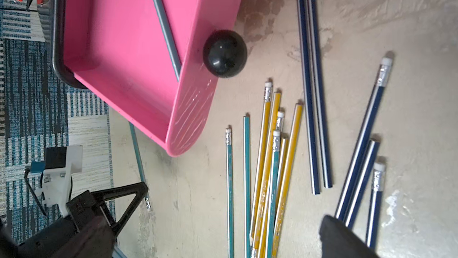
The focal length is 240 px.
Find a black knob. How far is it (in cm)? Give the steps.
Pixel: (224, 58)
Edges: (203, 54), (247, 54)
Span in pixels = 247 - 203 = 44 px
True span ≈ 3.0 cm
Distance from the camera = focal length · true span / span in pixels = 240 · 3.0 / 44 = 16.4 cm
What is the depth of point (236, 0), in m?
0.175
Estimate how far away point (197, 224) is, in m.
0.384
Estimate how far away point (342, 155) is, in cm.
20.8
